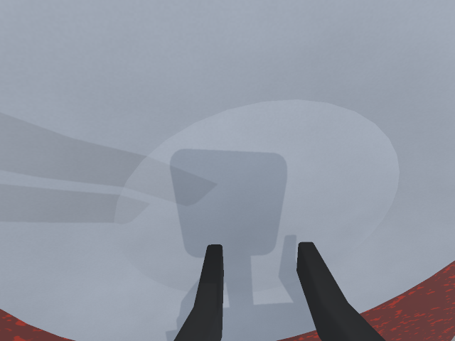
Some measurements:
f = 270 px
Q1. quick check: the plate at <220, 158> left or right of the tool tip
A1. Left.

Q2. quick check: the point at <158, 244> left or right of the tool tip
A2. Left.

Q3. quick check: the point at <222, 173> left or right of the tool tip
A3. Left.

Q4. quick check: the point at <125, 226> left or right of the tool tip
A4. Left.

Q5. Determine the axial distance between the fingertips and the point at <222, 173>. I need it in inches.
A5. Around 0.2 in.

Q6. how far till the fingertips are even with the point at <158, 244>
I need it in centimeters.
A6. Around 1.4 cm.

